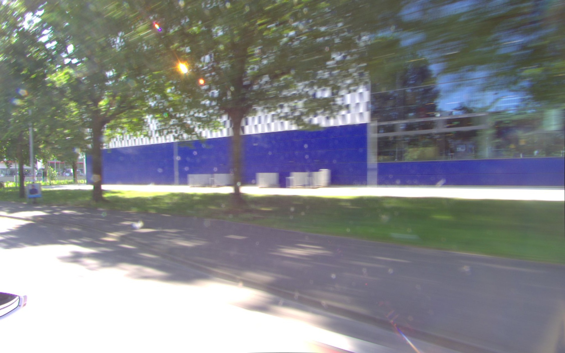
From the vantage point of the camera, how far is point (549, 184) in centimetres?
1738

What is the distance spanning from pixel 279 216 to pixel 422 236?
511 cm

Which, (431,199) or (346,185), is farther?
(346,185)

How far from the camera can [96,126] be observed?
16.2 meters

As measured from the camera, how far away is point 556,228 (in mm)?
6493

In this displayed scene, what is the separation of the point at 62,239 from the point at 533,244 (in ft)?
35.6

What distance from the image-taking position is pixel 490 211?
1004 centimetres

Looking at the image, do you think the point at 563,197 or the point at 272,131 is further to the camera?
the point at 272,131

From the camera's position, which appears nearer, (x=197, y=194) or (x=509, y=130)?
(x=197, y=194)

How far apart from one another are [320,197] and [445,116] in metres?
11.7

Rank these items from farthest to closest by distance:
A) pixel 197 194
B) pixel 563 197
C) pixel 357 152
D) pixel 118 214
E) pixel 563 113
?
pixel 563 113 → pixel 357 152 → pixel 197 194 → pixel 563 197 → pixel 118 214

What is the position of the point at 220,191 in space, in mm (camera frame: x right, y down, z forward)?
(-4817, 672, 22218)

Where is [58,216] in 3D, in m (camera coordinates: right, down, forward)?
(-9.37, 1.37, 12.05)

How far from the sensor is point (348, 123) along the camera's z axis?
23184mm

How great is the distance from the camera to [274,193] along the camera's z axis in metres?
18.5

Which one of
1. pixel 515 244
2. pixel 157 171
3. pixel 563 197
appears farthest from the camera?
pixel 157 171

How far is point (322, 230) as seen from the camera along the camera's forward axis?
7.42 m

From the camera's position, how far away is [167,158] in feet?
112

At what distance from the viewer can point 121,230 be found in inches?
335

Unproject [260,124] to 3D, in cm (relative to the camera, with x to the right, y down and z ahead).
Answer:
(-213, -520, 2733)

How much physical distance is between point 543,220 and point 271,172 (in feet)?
67.9

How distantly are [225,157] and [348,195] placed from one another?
1716cm

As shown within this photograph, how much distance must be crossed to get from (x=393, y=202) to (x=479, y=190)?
8678mm
